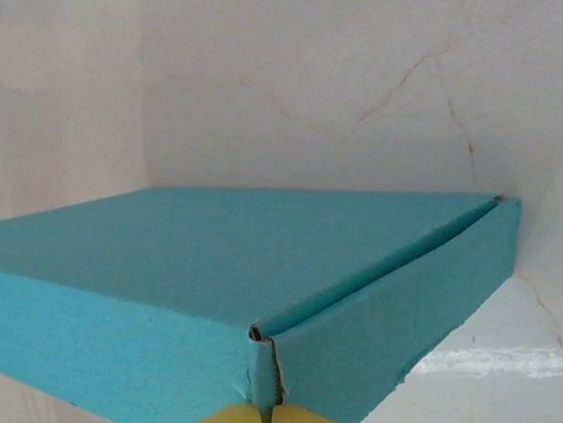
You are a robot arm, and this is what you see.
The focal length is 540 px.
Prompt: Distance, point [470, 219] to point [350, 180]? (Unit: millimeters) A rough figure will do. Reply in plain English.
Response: The direct distance between point [470, 219] and point [350, 180] works out to 64mm.

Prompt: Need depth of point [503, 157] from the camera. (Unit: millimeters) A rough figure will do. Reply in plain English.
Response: In this image, the depth of point [503, 157] is roughly 180mm.

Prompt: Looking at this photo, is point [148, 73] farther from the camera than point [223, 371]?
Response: yes

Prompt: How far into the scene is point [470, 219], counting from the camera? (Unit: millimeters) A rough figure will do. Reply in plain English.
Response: Point [470, 219] has a depth from the camera of 165mm.

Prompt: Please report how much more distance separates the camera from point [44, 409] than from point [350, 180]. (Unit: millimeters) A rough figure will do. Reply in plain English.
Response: Along the optical axis, point [44, 409] lies beyond point [350, 180] by 276mm.

